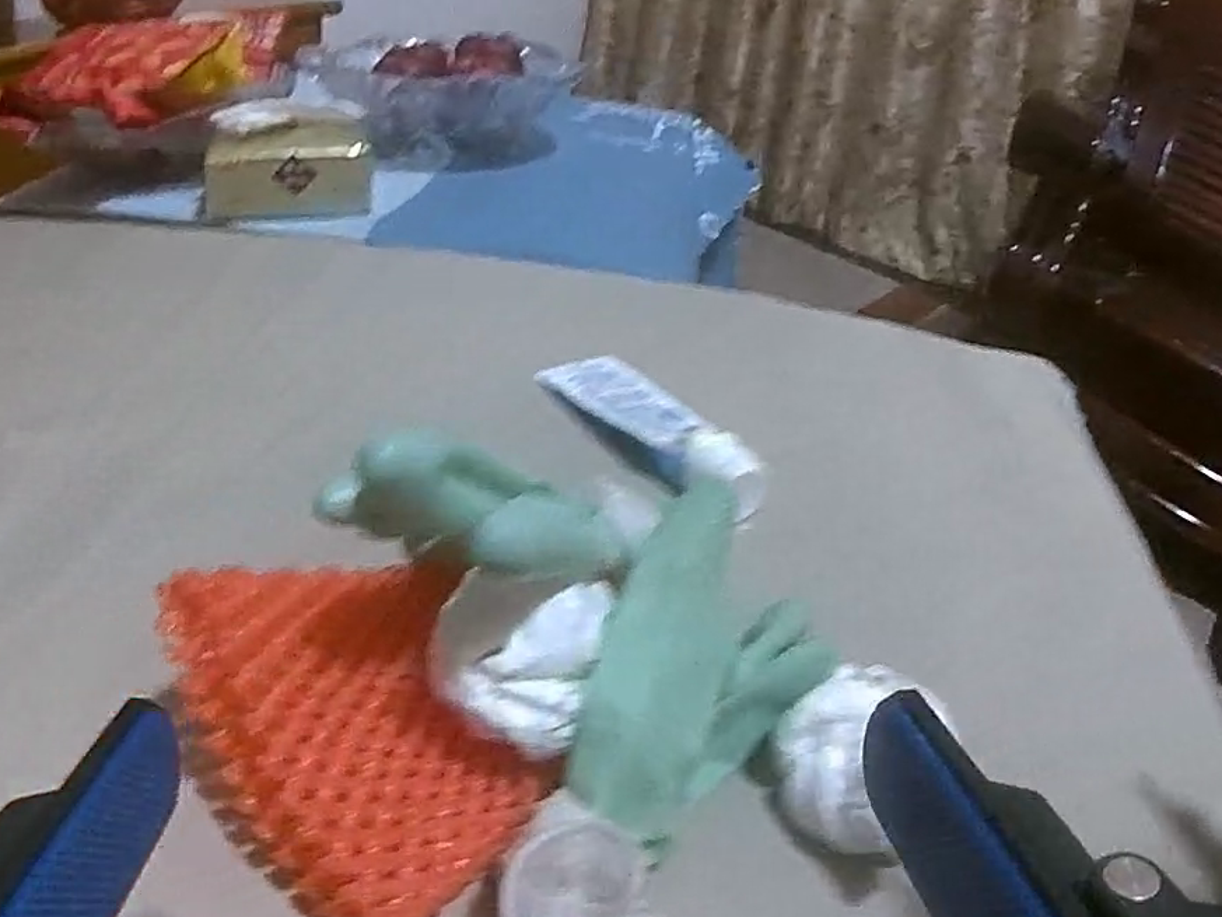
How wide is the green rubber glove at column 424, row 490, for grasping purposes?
25 mm
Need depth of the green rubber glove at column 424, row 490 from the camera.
176 mm
